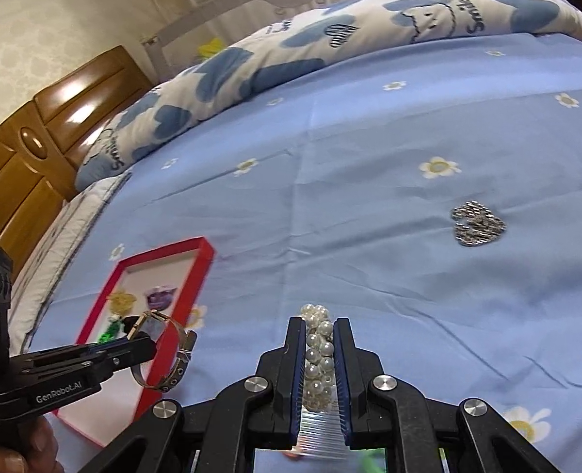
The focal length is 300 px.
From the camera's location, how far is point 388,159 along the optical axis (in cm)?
36.8

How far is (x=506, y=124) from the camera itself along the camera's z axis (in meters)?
0.321

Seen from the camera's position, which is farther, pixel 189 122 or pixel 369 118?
pixel 189 122

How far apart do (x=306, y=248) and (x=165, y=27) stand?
179.3 cm

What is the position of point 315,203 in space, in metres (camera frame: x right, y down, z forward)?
(0.029, -0.041, 0.367)

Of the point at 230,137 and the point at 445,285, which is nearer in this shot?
the point at 445,285

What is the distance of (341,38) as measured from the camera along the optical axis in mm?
698

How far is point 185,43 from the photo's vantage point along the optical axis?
4.643 ft

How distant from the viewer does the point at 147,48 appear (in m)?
1.437

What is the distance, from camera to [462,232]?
24.7 cm

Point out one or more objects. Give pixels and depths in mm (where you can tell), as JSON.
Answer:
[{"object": "folded quilt", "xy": [358, 37], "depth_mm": 683}, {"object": "watch", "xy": [149, 326]}, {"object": "pearl bracelet", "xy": [319, 352]}, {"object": "wooden headboard", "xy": [8, 172]}]

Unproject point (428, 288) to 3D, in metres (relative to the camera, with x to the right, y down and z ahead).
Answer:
(0.112, 0.042, 0.224)

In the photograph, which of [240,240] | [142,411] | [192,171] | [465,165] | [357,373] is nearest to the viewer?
[357,373]

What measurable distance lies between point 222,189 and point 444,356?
16.99 inches

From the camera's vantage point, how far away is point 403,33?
25.27 inches

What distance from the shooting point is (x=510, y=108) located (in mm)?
341

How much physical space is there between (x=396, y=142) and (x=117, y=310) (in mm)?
471

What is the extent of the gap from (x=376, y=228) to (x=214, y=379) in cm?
21.8
